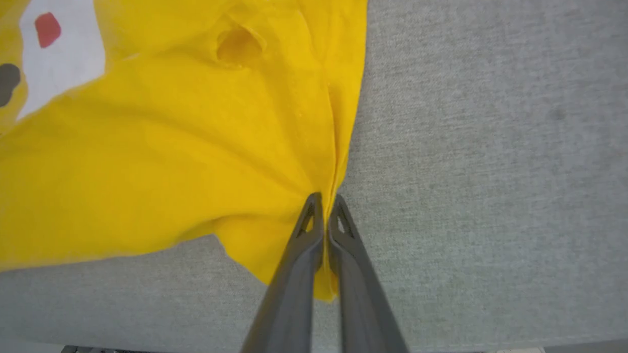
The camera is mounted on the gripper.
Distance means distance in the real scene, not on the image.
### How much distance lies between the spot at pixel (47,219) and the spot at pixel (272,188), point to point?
Approx. 5.8 inches

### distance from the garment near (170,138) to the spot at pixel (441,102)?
Approx. 4.8 inches

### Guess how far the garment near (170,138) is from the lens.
Approx. 4.7 inches

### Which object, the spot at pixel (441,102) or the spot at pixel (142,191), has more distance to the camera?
The spot at pixel (142,191)

